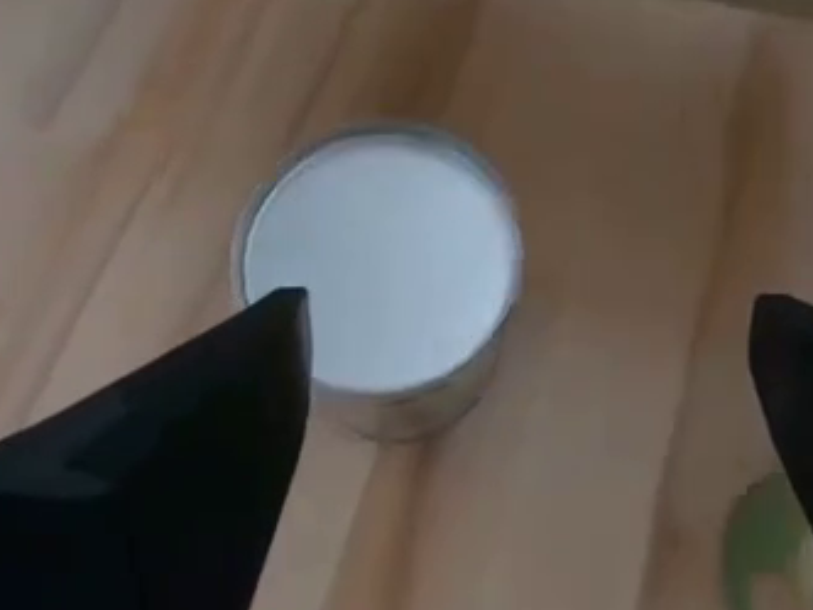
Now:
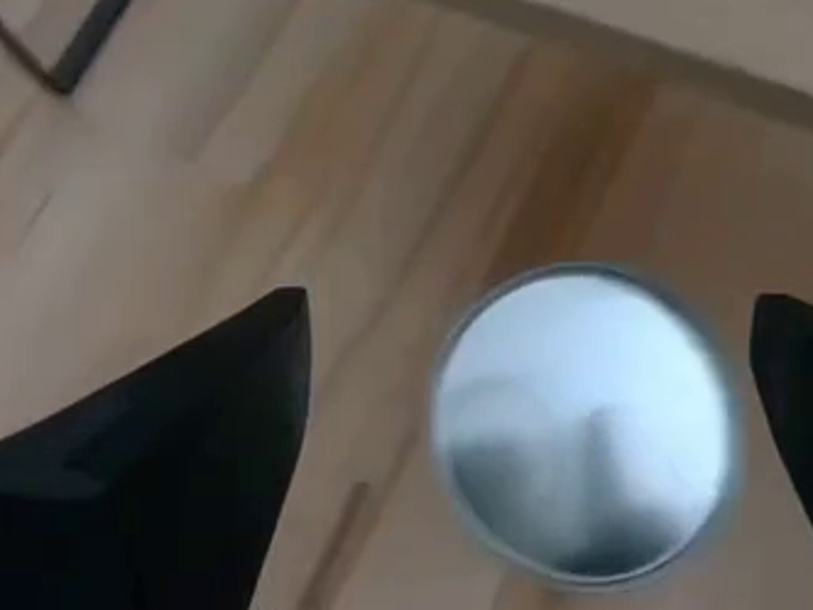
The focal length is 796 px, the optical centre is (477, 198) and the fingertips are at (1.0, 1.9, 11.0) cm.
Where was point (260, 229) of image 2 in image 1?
[118, 182]
